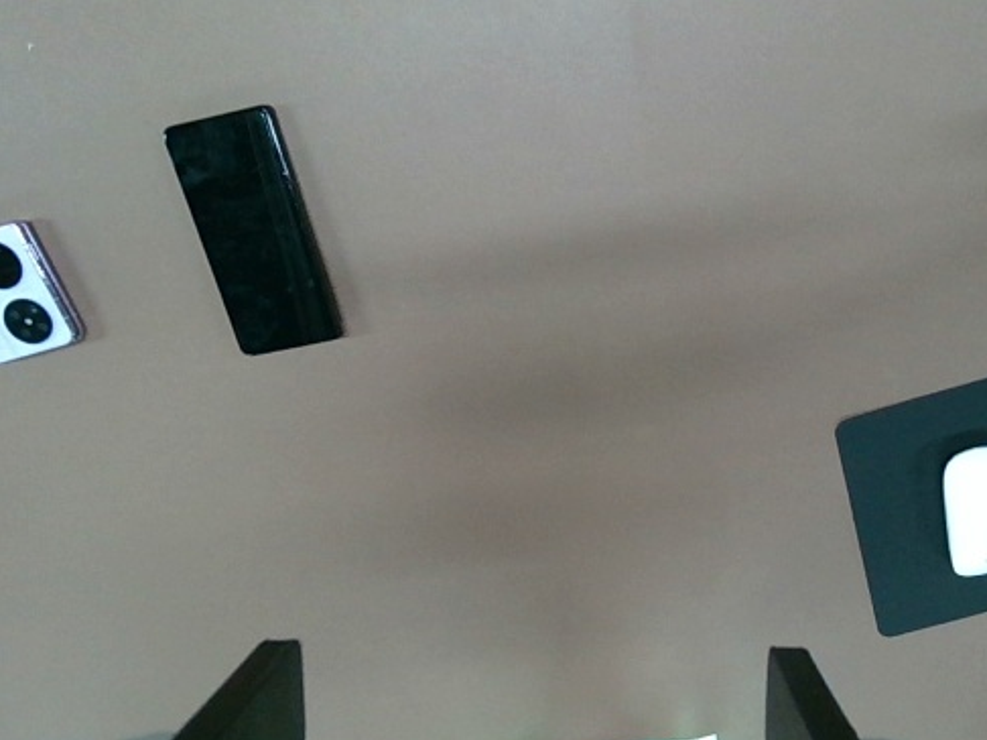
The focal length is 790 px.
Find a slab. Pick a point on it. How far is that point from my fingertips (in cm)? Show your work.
Where the fingertips would meet: at (537, 663), depth: about 16.4 cm
Slab: at (254, 228), depth: about 51.6 cm
Forward = object depth - fingertip depth = 51.6 - 16.4 = 35.2 cm
Right of the fingertips: about -20.8 cm
Down from the fingertips: about -15.2 cm
Distance = sqrt(forward^2 + right^2 + down^2) = sqrt(35.2^2 + (-20.8)^2 + (-15.2)^2) = 43.6 cm
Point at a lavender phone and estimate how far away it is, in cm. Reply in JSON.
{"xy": [7, 295], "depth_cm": 52.2}
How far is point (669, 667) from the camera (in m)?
0.651
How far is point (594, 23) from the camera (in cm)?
48.2
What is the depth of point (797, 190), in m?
0.518
